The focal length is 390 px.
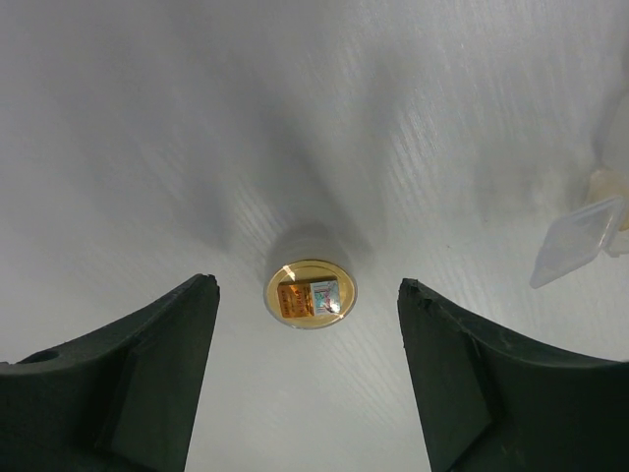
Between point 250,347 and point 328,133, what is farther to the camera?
point 250,347

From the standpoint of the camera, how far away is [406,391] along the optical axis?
0.710 ft

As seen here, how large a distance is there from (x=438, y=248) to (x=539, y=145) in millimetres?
54

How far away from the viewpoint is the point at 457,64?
0.126 m

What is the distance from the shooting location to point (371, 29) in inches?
4.70

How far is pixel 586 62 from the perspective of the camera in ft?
0.417

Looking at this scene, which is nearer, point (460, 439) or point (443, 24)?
point (460, 439)

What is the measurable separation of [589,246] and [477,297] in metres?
0.050

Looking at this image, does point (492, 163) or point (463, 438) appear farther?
point (492, 163)

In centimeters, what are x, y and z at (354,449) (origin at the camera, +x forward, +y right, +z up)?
(24.6, 2.5, -13.6)

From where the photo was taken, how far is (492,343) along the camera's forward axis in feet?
0.270

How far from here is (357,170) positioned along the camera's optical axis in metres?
0.144

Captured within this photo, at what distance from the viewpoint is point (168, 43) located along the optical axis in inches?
4.69

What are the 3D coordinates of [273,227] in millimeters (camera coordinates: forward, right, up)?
(156, -17, 4)

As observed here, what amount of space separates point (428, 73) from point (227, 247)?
0.327ft

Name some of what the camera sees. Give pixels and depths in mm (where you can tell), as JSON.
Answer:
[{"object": "amber vial", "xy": [311, 293], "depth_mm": 158}, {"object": "clear plastic lid", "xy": [579, 243]}]

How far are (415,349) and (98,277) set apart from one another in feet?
0.438

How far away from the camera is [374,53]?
12.3cm
